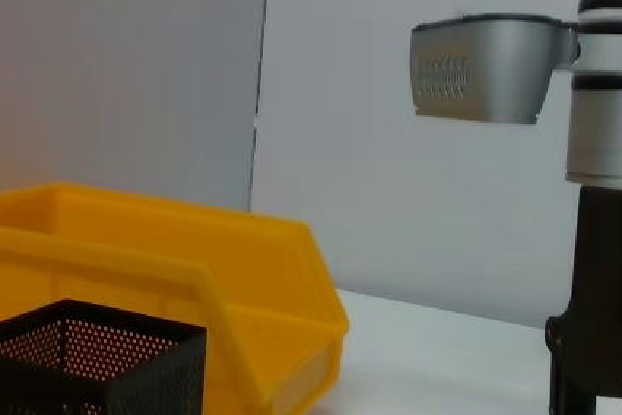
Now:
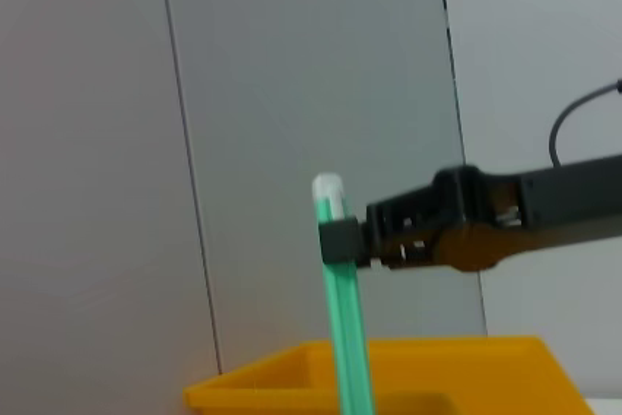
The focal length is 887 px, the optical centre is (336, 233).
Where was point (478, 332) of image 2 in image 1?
[242, 206]
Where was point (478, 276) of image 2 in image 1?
[253, 150]
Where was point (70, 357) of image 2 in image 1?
out of view
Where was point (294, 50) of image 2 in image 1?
out of view
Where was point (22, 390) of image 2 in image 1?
out of view
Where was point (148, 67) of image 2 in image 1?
out of view
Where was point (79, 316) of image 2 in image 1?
out of view
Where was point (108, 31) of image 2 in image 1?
out of view
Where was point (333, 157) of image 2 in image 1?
out of view
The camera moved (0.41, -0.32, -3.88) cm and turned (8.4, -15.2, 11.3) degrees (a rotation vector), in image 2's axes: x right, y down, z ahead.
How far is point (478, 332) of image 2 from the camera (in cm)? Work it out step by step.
In image 1: (242, 206)
Lens distortion: small
Corrected for the turn = (242, 206) rotated by (-8.4, 15.2, -11.3) degrees = (487, 332)
Parallax in x = 487 − 478 = 9 px, too small to triangulate
Estimated depth ≈ 90.0 cm
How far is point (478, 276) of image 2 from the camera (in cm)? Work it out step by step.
In image 1: (253, 150)
Lens distortion: small
Corrected for the turn = (253, 150) rotated by (-8.4, 15.2, -11.3) degrees = (487, 275)
Parallax in x = 487 − 478 = 9 px, too small to triangulate
Estimated depth ≈ 90.9 cm
